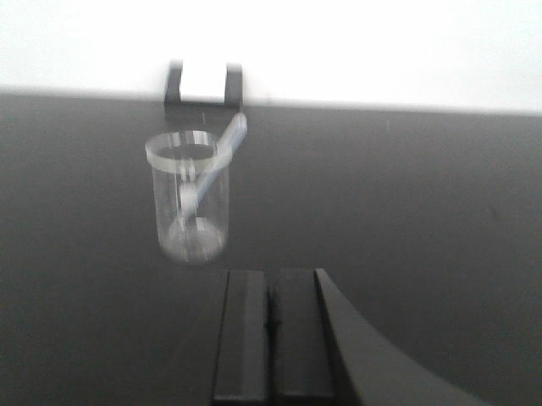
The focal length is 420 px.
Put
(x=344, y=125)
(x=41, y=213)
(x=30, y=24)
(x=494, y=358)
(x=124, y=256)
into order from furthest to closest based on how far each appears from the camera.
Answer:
(x=30, y=24) > (x=344, y=125) > (x=41, y=213) > (x=124, y=256) > (x=494, y=358)

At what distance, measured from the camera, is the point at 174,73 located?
82.7 cm

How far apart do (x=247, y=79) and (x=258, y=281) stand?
2.601ft

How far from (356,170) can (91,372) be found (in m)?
0.412

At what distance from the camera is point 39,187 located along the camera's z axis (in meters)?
0.499

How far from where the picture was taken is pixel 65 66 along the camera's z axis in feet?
2.780

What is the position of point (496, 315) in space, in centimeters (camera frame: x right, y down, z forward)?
(17.9, 10.0, 33.3)

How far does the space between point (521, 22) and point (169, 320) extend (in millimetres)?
851

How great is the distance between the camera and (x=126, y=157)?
23.24 inches

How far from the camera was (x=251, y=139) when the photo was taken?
2.209 feet

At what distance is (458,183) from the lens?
1.801ft

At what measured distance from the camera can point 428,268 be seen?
383 mm

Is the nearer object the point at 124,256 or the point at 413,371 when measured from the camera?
the point at 413,371

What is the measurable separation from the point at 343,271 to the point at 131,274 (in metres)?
0.185

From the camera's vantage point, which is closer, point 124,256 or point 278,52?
point 124,256

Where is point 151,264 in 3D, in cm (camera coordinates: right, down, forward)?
(-10.6, 6.7, 37.4)

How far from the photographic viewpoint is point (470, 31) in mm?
812

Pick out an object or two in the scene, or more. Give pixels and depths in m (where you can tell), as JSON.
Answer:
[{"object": "beaker", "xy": [188, 195]}, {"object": "pipette", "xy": [222, 154], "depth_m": 0.360}]
